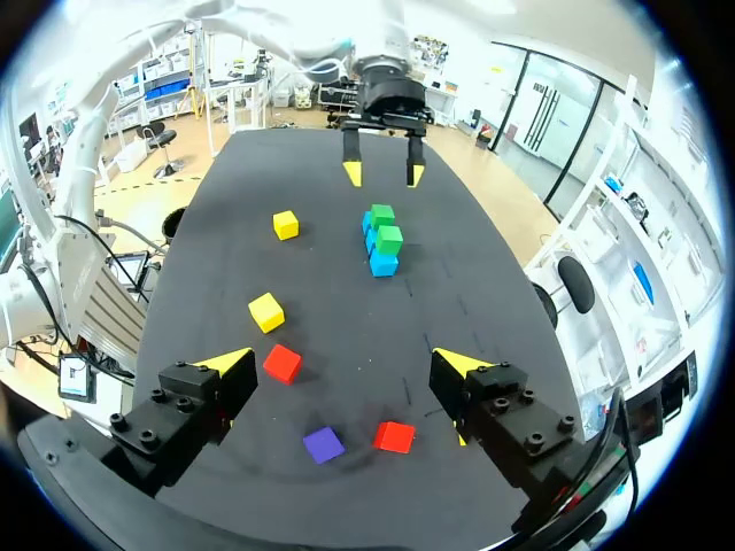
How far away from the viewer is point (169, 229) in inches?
42.44

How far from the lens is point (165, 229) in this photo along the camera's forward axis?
1042 mm

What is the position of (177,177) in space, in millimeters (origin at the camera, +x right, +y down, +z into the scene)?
(-1640, -852, 1730)

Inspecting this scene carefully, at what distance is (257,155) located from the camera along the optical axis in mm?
540

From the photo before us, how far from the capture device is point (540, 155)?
2.83 m

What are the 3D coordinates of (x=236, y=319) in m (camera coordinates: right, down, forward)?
(-0.145, 0.065, 0.275)

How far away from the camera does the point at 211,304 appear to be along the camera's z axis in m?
0.28

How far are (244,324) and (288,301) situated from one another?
66 mm

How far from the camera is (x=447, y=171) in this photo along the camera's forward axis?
0.65m

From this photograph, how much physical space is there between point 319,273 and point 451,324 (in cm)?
20.3

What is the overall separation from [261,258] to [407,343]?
23.6 cm

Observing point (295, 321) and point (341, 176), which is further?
point (341, 176)

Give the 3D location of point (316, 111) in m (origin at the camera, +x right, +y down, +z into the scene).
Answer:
(-0.563, -2.475, 3.247)

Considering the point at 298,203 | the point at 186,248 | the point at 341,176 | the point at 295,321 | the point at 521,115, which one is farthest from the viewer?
the point at 521,115

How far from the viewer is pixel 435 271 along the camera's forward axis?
1.248ft

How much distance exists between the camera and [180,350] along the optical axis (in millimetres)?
231

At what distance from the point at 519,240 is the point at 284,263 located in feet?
7.60

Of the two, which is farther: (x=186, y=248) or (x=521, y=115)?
(x=521, y=115)

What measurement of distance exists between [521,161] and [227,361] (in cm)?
472.5

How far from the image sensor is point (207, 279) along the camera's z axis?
0.30 metres

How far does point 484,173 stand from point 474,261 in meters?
3.06

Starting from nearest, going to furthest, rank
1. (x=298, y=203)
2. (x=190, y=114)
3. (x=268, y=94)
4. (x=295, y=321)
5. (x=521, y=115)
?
(x=295, y=321), (x=298, y=203), (x=268, y=94), (x=521, y=115), (x=190, y=114)

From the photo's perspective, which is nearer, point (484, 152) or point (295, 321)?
point (295, 321)
